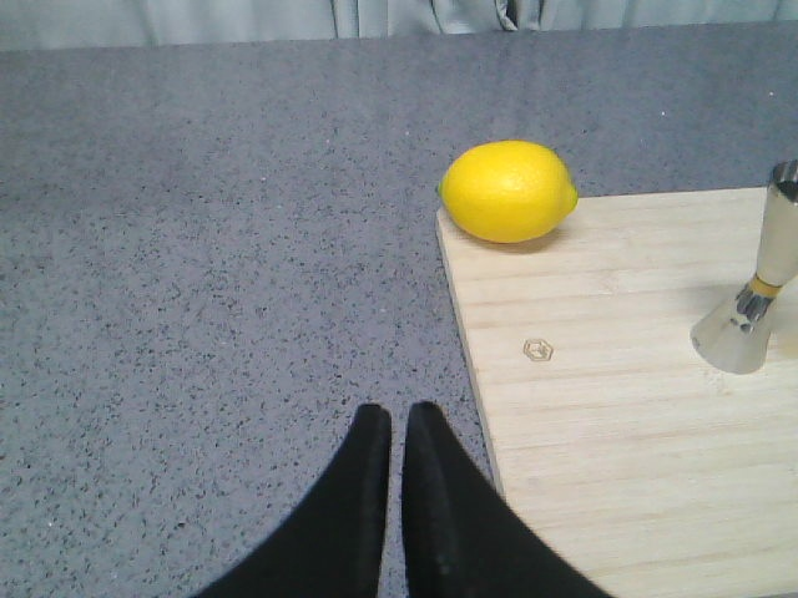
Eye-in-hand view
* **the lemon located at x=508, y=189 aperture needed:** 78mm
